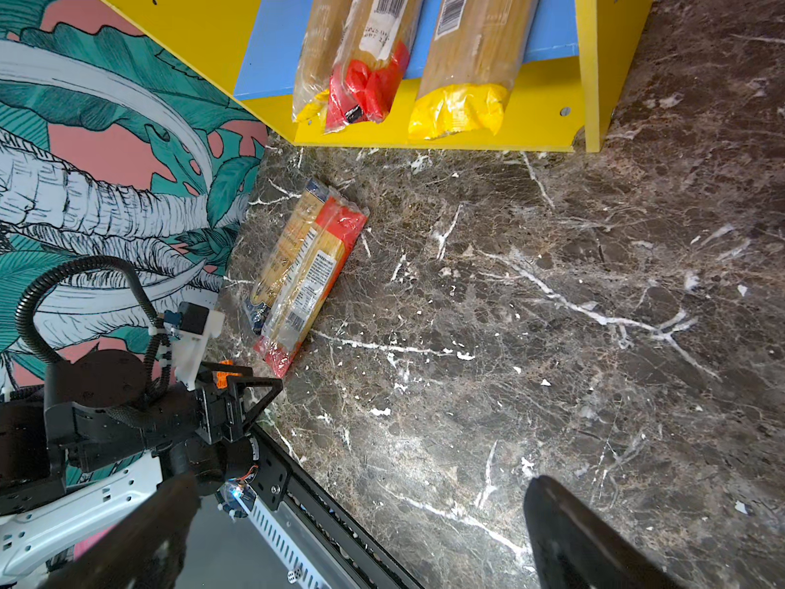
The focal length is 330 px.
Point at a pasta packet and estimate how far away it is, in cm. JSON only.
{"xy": [482, 31], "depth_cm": 25.1}
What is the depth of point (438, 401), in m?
0.40
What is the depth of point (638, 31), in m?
0.32
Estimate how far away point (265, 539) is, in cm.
52.9
